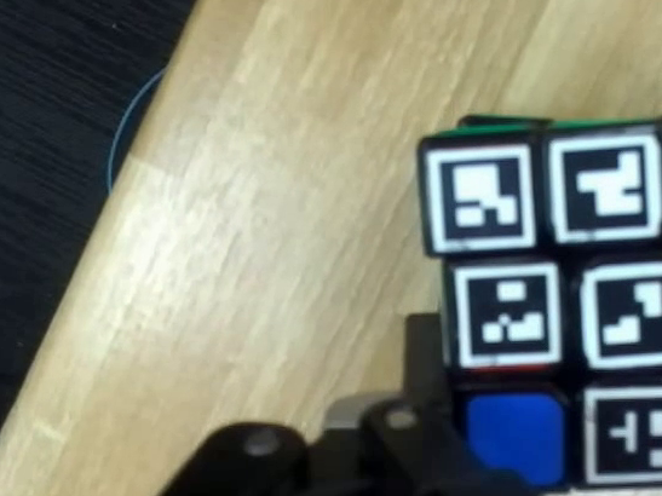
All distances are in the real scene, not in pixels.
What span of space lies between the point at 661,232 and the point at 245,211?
9.7cm

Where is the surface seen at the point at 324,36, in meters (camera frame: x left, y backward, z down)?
(0.001, -0.186, -0.044)

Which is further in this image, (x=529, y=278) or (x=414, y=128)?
(x=414, y=128)

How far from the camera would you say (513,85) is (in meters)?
0.180

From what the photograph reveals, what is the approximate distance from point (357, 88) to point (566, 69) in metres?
0.043

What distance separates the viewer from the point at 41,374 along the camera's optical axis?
207mm

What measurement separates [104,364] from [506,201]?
113 millimetres

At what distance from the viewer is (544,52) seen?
0.583 ft

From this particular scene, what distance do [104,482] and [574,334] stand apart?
0.123 metres

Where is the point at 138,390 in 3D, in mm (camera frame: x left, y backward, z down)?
(42, -203, 31)

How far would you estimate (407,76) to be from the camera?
0.184m

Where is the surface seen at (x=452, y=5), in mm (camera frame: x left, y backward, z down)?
(-25, -181, -50)

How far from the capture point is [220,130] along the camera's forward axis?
193 millimetres

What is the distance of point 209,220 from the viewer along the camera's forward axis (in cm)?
19.6

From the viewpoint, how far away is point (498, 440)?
0.129 metres

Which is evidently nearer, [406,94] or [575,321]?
[575,321]

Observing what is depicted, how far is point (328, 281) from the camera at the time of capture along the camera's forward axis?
19.2 centimetres

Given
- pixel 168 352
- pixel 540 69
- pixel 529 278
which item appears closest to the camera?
pixel 529 278

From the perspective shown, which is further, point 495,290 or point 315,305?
point 315,305

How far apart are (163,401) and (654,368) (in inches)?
4.48

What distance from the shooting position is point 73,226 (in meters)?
0.989

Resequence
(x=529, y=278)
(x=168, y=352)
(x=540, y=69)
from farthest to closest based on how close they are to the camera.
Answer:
1. (x=168, y=352)
2. (x=540, y=69)
3. (x=529, y=278)
